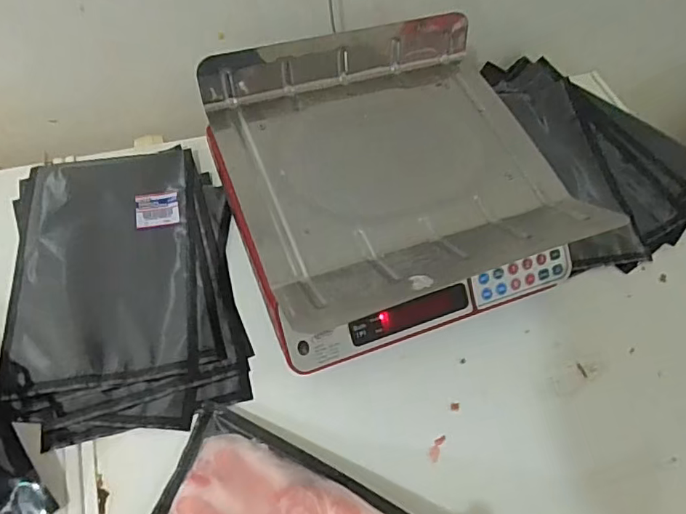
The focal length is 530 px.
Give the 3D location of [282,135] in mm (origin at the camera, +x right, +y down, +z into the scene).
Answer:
(-69, -138, 598)

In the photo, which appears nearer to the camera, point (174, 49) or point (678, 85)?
point (174, 49)

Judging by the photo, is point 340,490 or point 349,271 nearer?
point 340,490

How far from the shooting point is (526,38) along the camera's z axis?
910mm

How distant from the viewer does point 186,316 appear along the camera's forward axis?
1.876 ft

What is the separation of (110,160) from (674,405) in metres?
0.731

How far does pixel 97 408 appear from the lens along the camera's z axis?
52.7 centimetres

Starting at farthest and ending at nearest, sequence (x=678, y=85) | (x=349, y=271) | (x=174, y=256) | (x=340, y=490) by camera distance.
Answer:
1. (x=678, y=85)
2. (x=174, y=256)
3. (x=349, y=271)
4. (x=340, y=490)

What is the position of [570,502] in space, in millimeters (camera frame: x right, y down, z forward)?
(221, 238, 525)

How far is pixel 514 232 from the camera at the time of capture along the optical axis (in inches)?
20.55

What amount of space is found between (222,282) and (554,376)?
1.247 feet

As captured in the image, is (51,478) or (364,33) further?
(364,33)

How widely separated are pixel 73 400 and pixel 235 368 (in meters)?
0.161

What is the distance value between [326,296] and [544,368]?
0.269m

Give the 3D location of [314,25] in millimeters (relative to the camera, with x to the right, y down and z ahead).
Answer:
(-37, -299, 678)

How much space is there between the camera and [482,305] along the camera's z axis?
1.911 ft

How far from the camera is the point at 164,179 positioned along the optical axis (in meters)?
0.666

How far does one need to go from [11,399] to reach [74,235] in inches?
7.61

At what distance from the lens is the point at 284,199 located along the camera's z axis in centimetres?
54.6

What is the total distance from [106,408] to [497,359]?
0.409 metres

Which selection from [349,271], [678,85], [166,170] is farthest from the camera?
[678,85]

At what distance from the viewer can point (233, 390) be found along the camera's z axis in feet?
1.794

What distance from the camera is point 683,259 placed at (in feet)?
2.189
